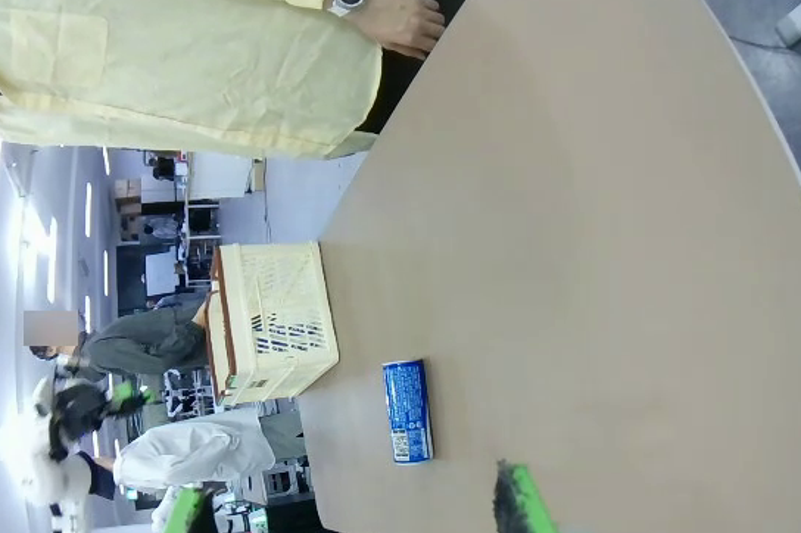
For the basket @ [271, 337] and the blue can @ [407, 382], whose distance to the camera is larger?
The basket is further.

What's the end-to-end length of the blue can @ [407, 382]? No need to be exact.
close to 13 centimetres

